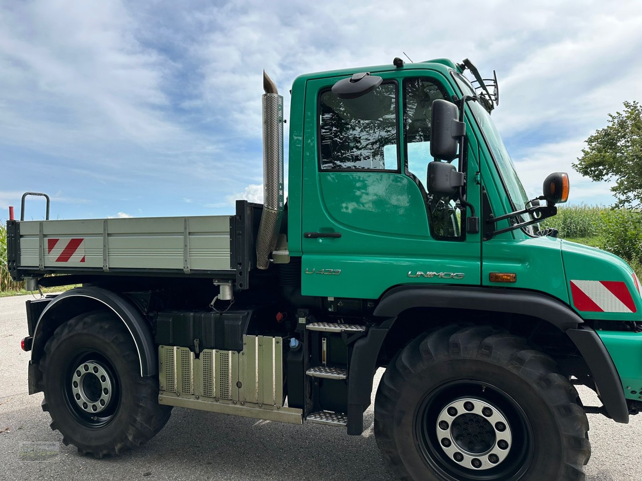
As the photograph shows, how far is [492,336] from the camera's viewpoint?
3.02 meters

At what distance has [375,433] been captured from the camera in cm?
326

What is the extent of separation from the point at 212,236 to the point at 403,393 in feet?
6.11

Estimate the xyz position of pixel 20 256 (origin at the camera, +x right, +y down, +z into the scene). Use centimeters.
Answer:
(-297, 16, 464)

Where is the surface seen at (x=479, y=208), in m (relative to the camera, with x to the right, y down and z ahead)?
(1.06, -0.21, 3.13)

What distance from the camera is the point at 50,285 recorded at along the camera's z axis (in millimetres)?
4957

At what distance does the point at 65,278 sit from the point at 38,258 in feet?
1.64

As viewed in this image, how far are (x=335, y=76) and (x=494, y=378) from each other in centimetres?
239

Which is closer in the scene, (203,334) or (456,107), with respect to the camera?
(456,107)

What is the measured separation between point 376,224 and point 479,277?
0.79m

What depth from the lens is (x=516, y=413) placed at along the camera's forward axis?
3.01 m

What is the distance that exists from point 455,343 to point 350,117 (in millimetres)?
1751

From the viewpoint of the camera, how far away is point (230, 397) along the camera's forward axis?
382 cm

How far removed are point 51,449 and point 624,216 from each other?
17336 millimetres

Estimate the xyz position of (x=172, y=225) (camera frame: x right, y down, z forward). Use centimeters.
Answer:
(-123, -13, 388)

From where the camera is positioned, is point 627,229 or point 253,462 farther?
point 627,229

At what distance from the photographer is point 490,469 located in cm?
308

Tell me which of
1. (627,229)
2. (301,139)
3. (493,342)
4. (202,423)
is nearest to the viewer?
(493,342)

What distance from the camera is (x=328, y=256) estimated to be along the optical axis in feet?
11.4

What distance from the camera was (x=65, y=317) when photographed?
4566 mm

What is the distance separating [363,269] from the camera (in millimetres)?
3383

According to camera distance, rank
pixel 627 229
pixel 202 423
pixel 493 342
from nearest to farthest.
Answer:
pixel 493 342
pixel 202 423
pixel 627 229

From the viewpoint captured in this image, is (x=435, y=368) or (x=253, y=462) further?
(x=253, y=462)
